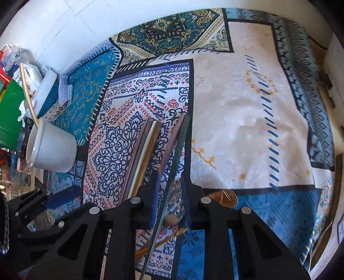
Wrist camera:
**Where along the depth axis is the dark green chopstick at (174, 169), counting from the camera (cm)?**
It's about 14.7 centimetres away.

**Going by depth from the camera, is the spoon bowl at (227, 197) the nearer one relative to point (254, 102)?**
yes

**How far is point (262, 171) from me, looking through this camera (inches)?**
Roughly 4.6 inches.

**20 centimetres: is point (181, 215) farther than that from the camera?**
no

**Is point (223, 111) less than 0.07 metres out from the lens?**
no

